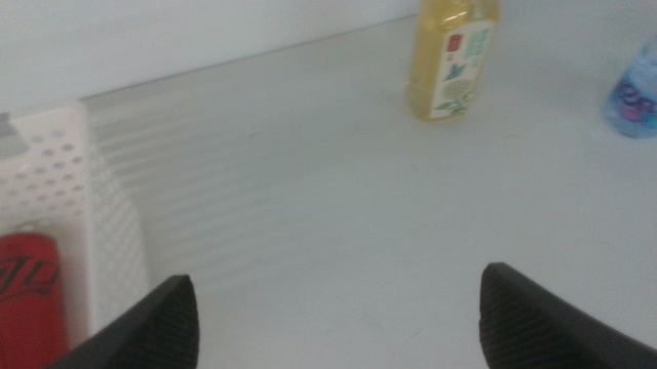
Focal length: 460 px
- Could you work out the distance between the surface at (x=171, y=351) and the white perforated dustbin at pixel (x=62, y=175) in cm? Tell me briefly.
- About 34.1 cm.
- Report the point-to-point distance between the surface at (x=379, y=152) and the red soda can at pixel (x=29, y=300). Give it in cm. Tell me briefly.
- About 33.2 cm, straight-line.
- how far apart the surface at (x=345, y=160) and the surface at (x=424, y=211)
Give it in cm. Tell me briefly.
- The distance is about 9.9 cm.
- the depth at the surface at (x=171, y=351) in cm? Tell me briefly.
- The camera is 10.1 cm from the surface at (x=171, y=351).
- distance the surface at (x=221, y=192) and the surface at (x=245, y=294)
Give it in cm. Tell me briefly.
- It's about 11.6 cm.
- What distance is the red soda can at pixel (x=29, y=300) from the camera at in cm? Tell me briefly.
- 34.0 cm.
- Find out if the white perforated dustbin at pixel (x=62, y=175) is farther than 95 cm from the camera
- Nope
